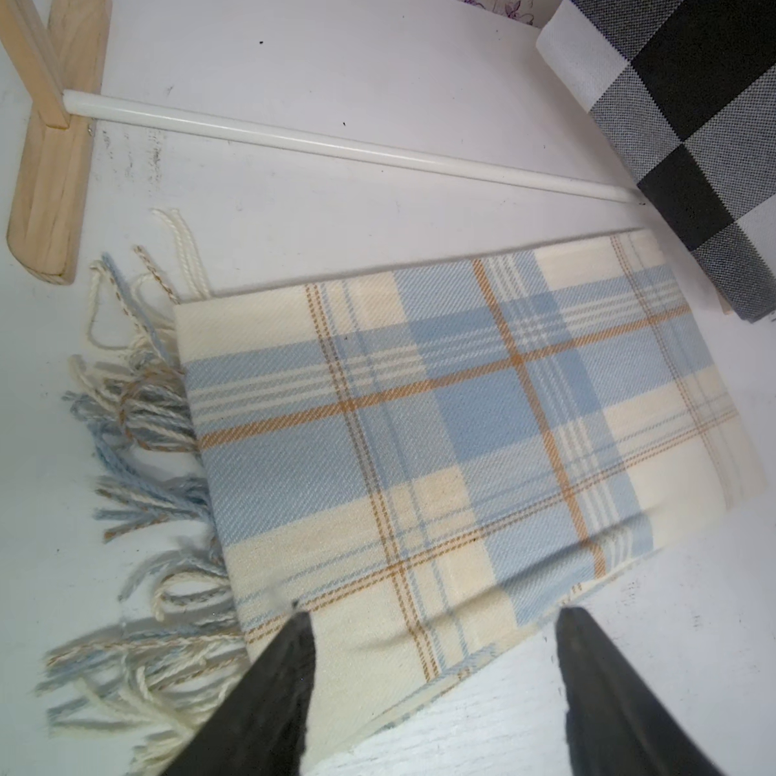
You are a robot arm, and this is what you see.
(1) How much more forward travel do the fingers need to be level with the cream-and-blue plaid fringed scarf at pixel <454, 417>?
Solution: about 20.1cm
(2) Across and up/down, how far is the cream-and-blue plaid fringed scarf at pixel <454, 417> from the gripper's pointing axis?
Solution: 0.9cm to the right; 7.1cm down
